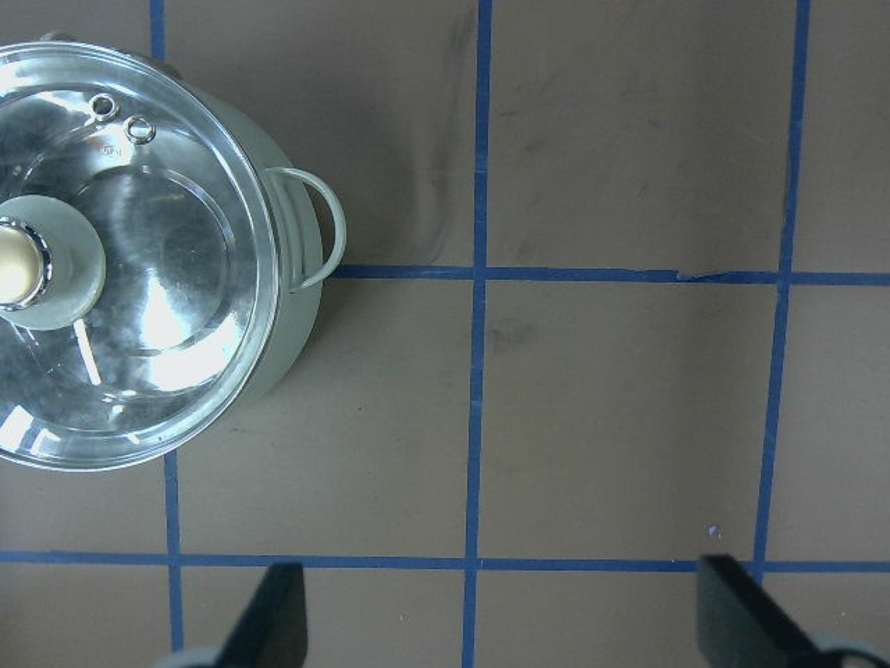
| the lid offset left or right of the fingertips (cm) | left by 21.6 |
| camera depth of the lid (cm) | 42.1 |
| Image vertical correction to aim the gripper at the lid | up |
